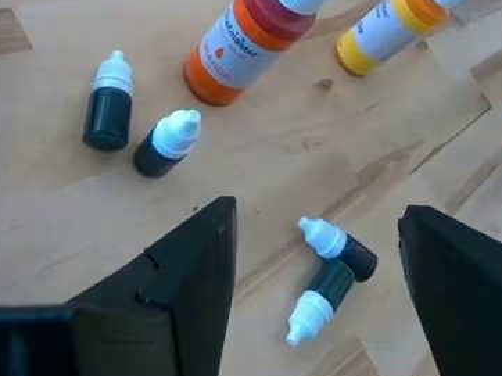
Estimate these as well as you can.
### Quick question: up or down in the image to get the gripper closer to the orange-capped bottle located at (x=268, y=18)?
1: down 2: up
2

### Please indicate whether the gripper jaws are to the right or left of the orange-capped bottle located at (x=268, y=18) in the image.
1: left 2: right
2

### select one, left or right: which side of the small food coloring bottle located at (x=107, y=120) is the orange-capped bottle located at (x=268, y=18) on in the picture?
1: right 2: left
1

